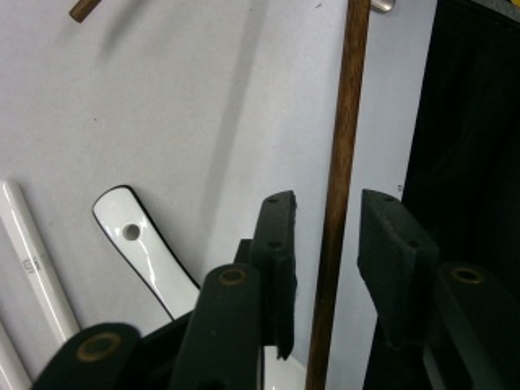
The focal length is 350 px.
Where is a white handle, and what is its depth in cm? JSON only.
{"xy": [137, 244], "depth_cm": 13.0}
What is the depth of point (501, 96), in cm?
23.6
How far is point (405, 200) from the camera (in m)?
0.221
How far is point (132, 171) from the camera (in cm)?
14.1
